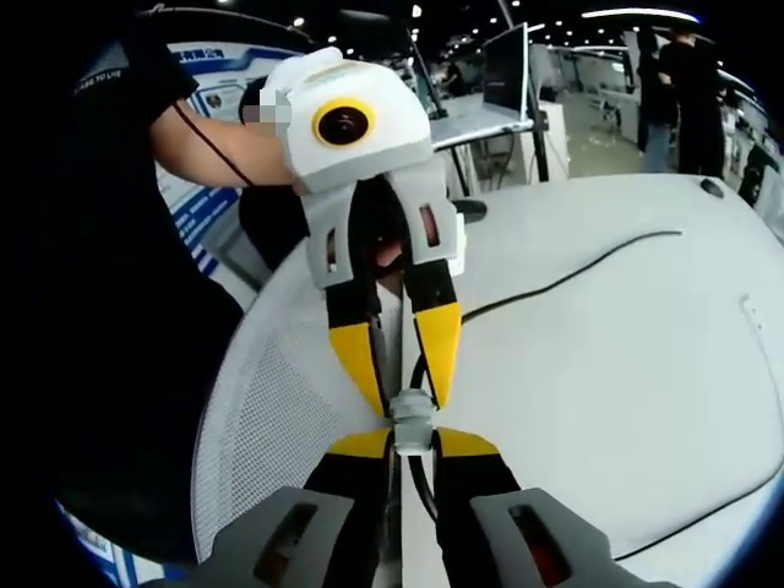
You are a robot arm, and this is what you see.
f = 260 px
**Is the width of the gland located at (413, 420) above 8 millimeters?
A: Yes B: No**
A

